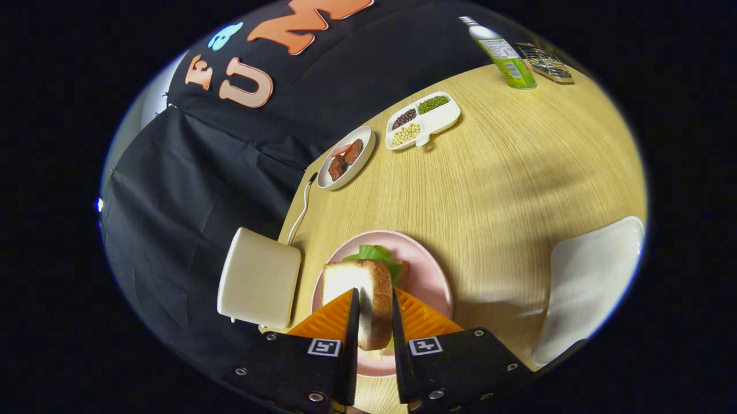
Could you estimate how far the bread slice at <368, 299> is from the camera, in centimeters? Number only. 12.4
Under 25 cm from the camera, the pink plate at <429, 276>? Yes
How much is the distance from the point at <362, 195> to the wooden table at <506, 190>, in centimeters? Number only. 24.0
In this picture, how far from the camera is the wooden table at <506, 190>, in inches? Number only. 6.0
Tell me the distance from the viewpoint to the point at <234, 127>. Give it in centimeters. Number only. 71.7
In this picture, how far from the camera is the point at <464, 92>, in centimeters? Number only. 26.0
